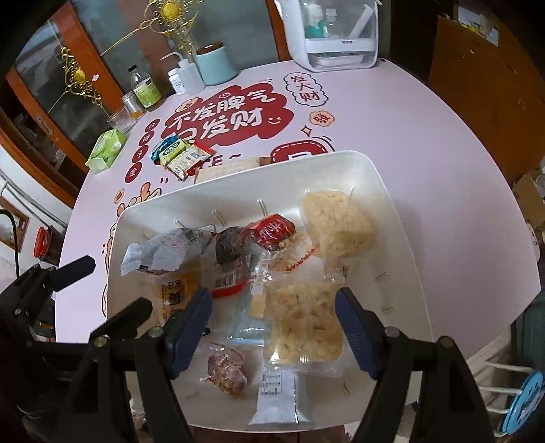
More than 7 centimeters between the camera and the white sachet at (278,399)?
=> yep
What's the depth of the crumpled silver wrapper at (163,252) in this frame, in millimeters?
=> Maybe 184 millimeters.
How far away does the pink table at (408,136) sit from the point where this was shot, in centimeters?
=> Close to 30.2 centimeters.
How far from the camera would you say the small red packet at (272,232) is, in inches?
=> Close to 8.0 inches.
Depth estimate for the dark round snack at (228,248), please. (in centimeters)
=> It's 23.5 centimeters away.
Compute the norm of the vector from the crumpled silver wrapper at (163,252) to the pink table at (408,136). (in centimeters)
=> Somewhere around 43.6 centimeters.
